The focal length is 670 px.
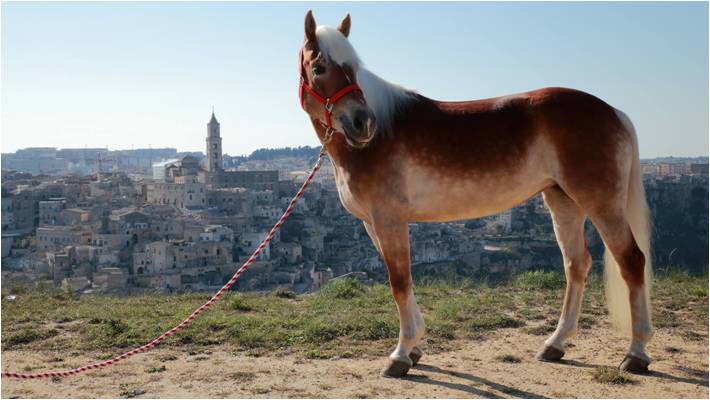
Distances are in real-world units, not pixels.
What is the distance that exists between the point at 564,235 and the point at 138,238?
5615cm

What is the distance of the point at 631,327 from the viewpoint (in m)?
4.36

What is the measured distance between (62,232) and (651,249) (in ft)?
193

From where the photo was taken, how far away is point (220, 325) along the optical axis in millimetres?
5680

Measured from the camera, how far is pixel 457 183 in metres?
4.21

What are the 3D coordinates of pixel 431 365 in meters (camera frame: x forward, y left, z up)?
(4.57, -0.52, -1.13)

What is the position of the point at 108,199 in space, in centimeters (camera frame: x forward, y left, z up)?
(7200, 2643, 5)

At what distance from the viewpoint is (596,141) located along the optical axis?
414 centimetres

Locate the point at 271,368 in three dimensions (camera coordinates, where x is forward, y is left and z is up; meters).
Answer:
(4.51, 0.56, -1.13)

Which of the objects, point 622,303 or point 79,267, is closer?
point 622,303

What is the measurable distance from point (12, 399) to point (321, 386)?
183 cm

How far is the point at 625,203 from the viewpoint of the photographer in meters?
4.22

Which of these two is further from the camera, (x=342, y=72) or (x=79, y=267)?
(x=79, y=267)

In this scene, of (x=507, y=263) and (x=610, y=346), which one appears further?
(x=507, y=263)

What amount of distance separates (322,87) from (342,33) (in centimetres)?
46

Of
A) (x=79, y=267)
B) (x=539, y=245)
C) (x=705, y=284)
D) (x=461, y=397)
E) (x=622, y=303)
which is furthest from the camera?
(x=539, y=245)

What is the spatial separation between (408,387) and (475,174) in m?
1.37

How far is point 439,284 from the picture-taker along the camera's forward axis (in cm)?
830

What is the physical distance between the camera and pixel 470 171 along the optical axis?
4.20m

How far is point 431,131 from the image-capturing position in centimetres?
423

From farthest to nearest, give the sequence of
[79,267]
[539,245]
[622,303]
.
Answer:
[539,245], [79,267], [622,303]

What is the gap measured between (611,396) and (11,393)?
3.57 m

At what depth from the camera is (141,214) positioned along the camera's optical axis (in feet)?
195
